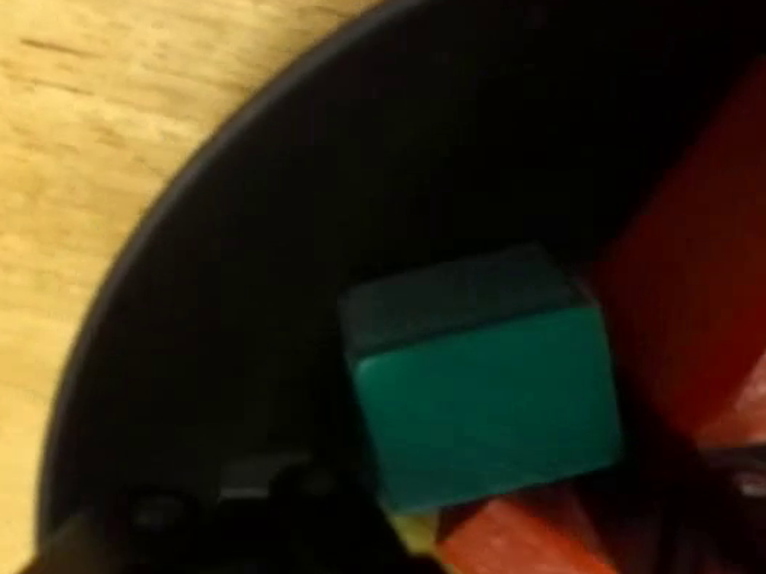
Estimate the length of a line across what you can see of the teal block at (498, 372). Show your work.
Physical size ~ 3.4 cm
Edges: (358, 407), (610, 345)
Size in pixels = sqrt((610 - 358)**2 + (407 - 345)**2) = 260 px
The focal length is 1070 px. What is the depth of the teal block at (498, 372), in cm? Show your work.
Distance from the camera = focal length * physical size / size in pixels = 1070 * 3.4 / 260 = 14.0 cm
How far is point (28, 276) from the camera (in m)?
0.195
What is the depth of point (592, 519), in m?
0.164
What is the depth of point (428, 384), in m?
0.143
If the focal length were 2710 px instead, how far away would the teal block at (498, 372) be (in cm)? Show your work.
Distance from the camera = focal length * physical size / size in pixels = 2710 * 3.4 / 260 = 35.4 cm
